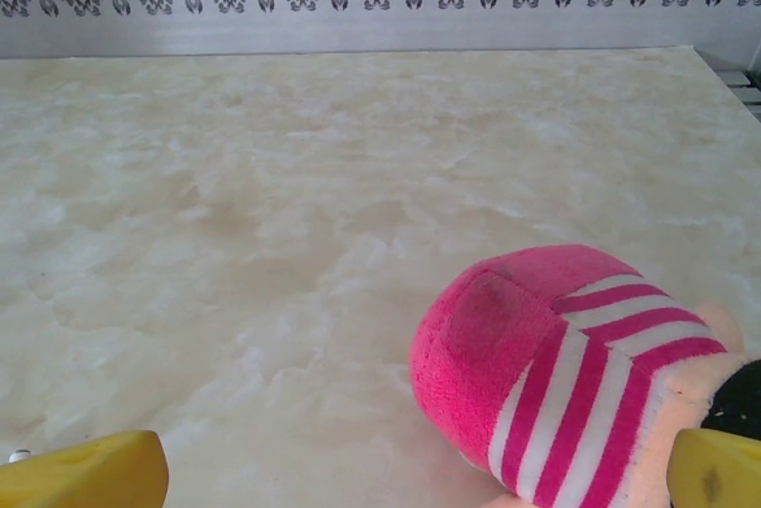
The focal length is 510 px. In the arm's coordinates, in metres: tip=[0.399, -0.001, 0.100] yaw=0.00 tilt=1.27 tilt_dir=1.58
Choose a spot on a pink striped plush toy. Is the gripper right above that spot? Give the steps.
Pink striped plush toy: at (546, 377)
Going straight down, the gripper lands: below the picture
Error right in the picture ≈ 0.034 m
Error up in the picture ≈ 0.035 m
Picture right, in the arm's axes = (cos(yaw), sin(yaw)) = (cos(0.00), sin(0.00)) = (1.000, 0.000)
Picture up, in the arm's axes = (-sin(yaw), cos(yaw)) = (0.000, 1.000)
Move = error right × picture right + error up × picture up = 0.034 × (1.000, 0.000) + 0.035 × (0.000, 1.000) = (0.034, 0.035) m
Goal = tip + move = (0.399, -0.001) + (0.034, 0.035) = (0.433, 0.034) m
Distance to move = √(0.034² + 0.035²) = 0.049 m
Lined up (within 0.02 m)? 0.049 ≥ 0.02, so no
